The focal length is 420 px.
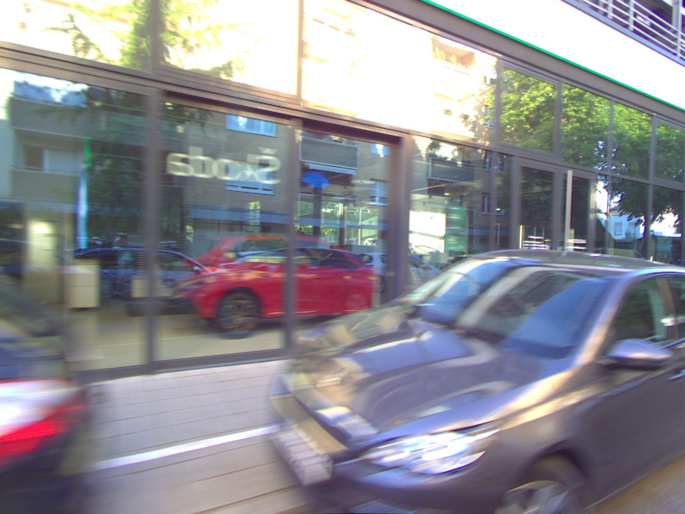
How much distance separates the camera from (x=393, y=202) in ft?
20.3

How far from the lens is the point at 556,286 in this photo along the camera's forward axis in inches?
170

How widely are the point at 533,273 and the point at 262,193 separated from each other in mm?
18844

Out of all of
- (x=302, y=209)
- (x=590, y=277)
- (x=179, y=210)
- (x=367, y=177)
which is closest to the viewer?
(x=590, y=277)

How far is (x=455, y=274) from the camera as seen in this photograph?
11.1ft

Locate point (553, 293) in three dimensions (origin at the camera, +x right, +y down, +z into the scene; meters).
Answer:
(2.21, 0.37, 4.34)

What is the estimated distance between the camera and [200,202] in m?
19.3

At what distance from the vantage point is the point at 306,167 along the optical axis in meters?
21.5

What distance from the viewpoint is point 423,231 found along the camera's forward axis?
25313 mm

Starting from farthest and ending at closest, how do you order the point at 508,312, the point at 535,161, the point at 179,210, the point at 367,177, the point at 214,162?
the point at 367,177
the point at 214,162
the point at 179,210
the point at 535,161
the point at 508,312

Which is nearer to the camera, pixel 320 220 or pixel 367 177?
pixel 320 220

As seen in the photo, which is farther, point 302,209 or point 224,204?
point 302,209

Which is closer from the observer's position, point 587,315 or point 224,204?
point 587,315

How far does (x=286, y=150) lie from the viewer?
17.3 feet

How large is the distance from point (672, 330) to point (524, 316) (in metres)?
1.05

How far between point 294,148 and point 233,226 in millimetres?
15724

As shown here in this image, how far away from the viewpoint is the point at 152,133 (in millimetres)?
4501

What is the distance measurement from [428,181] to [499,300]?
944 inches

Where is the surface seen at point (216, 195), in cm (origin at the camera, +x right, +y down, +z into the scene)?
(-580, -274, 1969)

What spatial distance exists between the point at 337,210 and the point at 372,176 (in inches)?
135

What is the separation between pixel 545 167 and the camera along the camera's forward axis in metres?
7.70

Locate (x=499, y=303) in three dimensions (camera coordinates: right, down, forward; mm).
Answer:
(1503, 431, 3981)

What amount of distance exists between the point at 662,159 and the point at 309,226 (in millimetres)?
19930
